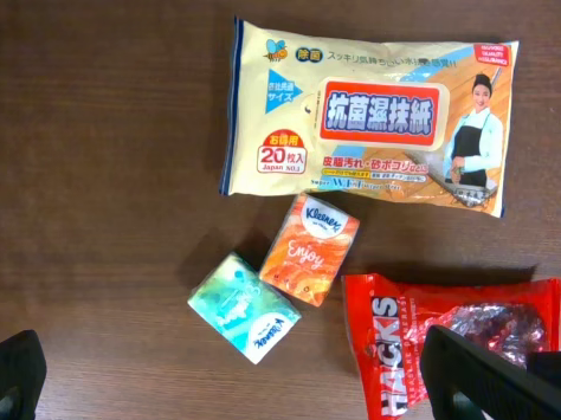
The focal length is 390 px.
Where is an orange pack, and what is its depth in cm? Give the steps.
Position in the image: (317, 234)
Edge pixels: (288, 293), (331, 204)
Span in the image = √((331 - 288)² + (293 - 204)²) = 99 px
Physical span ≈ 7.6 cm
Distance = focal length · physical span / span in the image = 390 · 7.6 / 99 = 29.9 cm
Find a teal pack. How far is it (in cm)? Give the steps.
Position in the image: (240, 305)
Edge pixels: (208, 276), (279, 340)
Span in the image = √((279 - 208)² + (340 - 276)²) = 96 px
Physical span ≈ 7.3 cm
Distance = focal length · physical span / span in the image = 390 · 7.3 / 96 = 29.7 cm
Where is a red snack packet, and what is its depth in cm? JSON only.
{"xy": [503, 317], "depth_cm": 27.5}
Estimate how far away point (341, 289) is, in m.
0.320
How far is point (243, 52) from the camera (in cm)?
29.5
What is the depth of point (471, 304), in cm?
27.8
